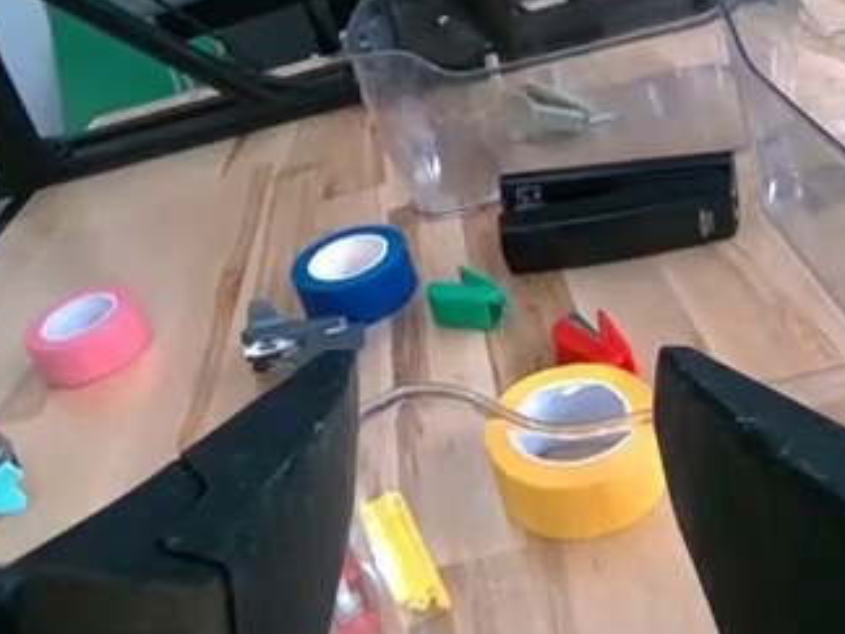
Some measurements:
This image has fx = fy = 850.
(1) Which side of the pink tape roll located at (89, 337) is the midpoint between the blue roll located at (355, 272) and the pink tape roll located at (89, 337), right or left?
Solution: right
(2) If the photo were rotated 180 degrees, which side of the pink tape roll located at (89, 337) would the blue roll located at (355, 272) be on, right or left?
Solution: left
